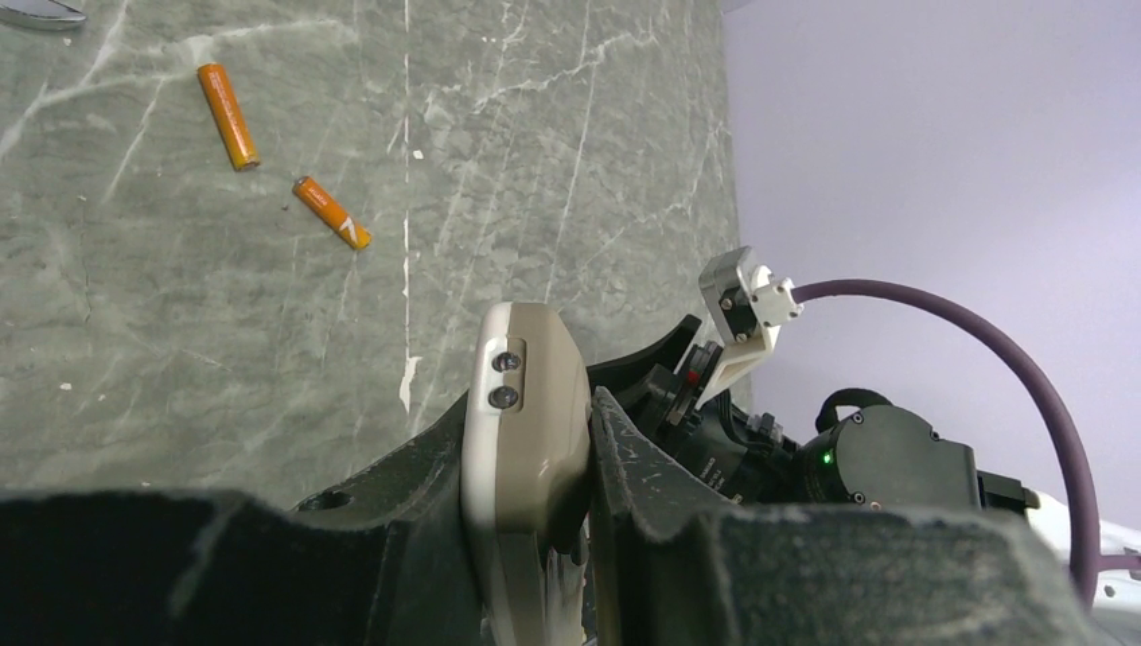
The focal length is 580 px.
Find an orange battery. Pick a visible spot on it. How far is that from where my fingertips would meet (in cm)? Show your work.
Where the fingertips would meet: pixel (545, 395), depth ≈ 14.9 cm
Orange battery: pixel (211, 73), depth ≈ 24.5 cm
Forward = object depth − fingertip depth = 24.5 − 14.9 = 9.6 cm
Right of the fingertips ≈ -14.6 cm
Down from the fingertips ≈ -12.5 cm
Straight-line distance = √(forward² + right² + down²) = √(9.6² + (-14.6)² + (-12.5)²) = 21.5 cm
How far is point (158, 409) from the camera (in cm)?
22.2
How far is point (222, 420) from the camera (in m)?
0.241
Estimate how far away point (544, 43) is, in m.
0.469
